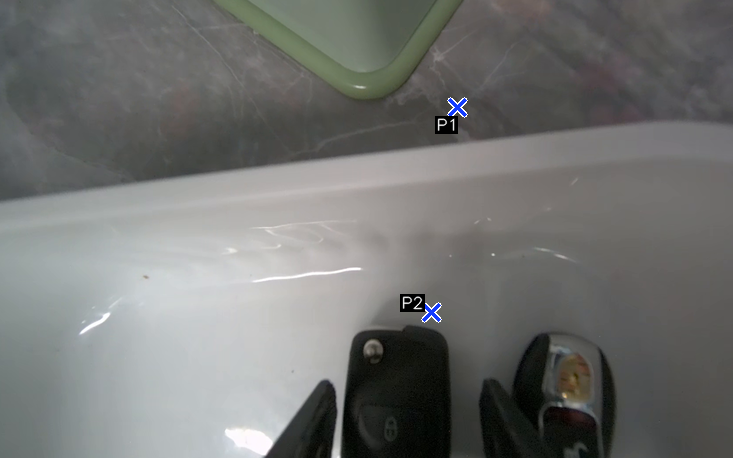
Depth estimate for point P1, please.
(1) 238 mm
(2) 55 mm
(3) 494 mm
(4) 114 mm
4
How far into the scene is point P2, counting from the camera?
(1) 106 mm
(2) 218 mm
1
